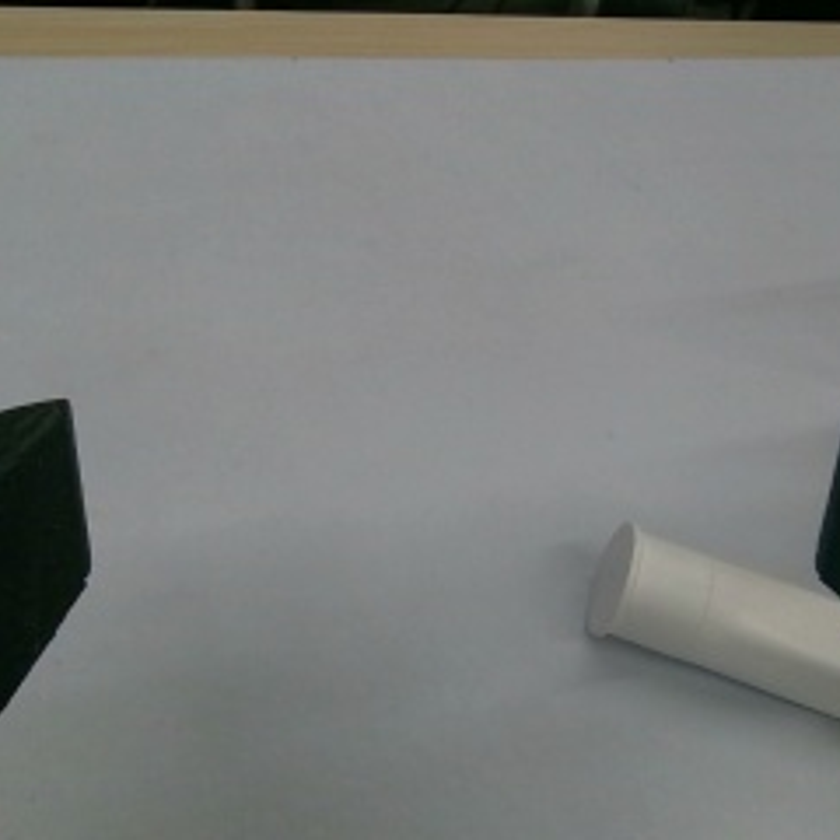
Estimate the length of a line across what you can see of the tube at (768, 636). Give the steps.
Real size: about 2.3 cm
Endpoints: (752, 683), (787, 584)
Size in pixels = sqrt((787 - 752)^2 + (683 - 584)^2) = 105 px
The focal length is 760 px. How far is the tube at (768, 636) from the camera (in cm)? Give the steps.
Depth = focal length * real size / size in pixels = 760 * 2.3 / 105 = 16.6 cm
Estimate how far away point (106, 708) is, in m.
0.15
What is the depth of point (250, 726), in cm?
15.7
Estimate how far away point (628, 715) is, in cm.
16.9
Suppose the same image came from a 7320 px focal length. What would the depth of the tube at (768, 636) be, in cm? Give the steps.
Depth = focal length * real size / size in pixels = 7320 * 2.3 / 105 = 160.3 cm
